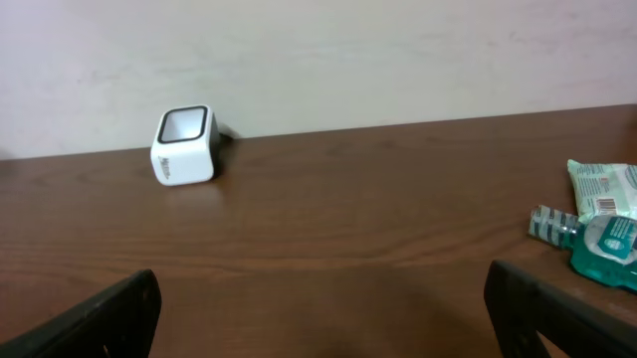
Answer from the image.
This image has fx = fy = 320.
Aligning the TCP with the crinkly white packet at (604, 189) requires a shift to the right.
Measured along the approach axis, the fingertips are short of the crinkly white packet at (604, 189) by 0.236 m.
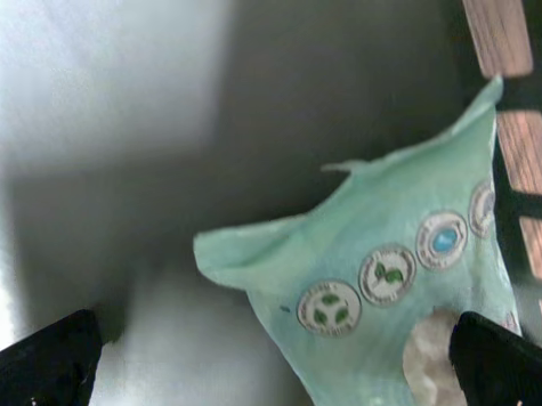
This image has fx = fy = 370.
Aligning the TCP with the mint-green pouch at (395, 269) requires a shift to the right.
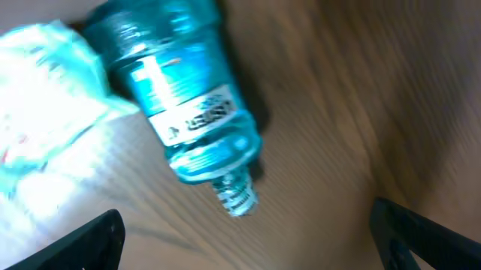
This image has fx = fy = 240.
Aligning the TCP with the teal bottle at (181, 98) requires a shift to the left.
